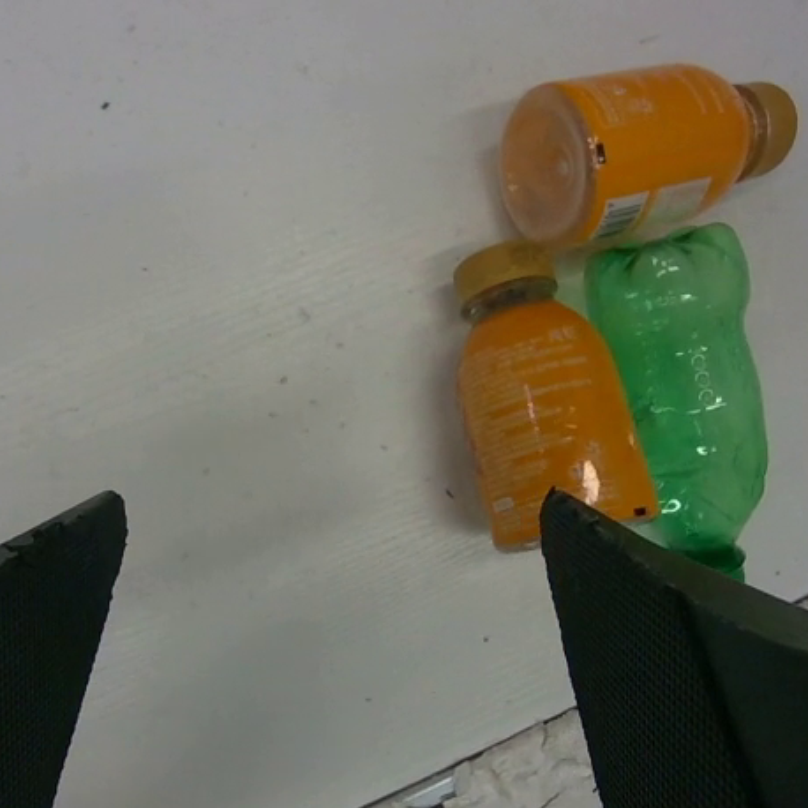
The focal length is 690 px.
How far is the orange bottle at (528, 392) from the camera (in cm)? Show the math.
Physical size ~ 5.8 cm
Edges: (463, 409), (615, 370)
Apparent size = sqrt((615 - 463)**2 + (409 - 370)**2) = 157 px
Depth = focal length * physical size / apparent size = 690 * 5.8 / 157 = 25.5 cm
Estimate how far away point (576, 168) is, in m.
0.25
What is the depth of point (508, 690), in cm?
30.9
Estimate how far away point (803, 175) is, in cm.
32.5
